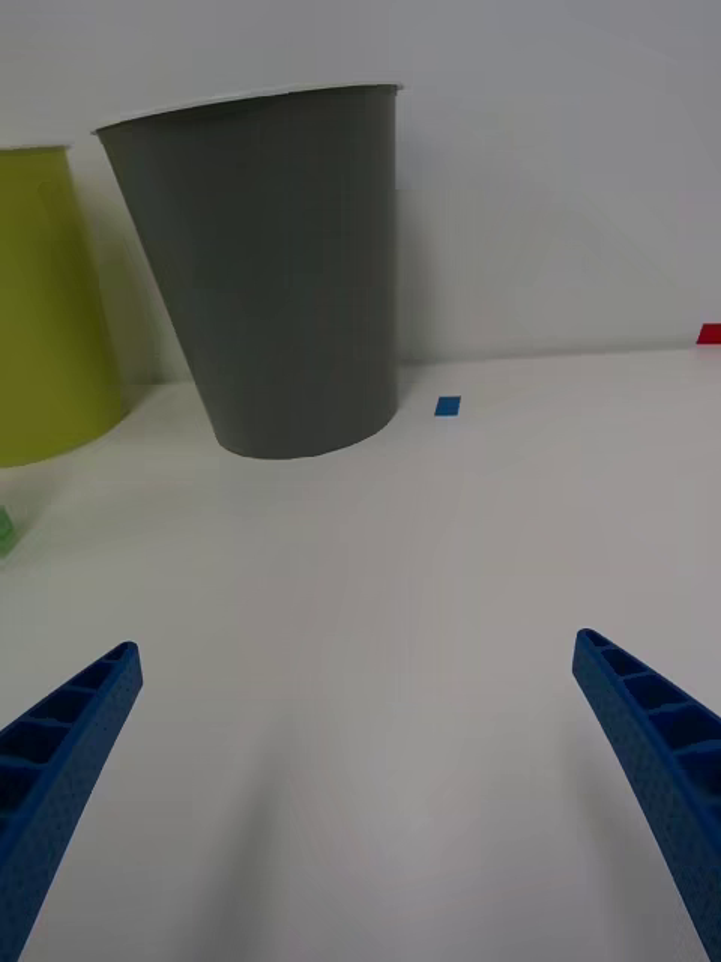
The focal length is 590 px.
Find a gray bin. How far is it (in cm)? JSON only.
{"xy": [278, 286], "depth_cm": 37.2}
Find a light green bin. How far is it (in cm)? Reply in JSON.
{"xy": [47, 308], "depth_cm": 45.9}
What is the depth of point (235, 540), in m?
0.360
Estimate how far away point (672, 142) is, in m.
0.459
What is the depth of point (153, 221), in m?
0.363
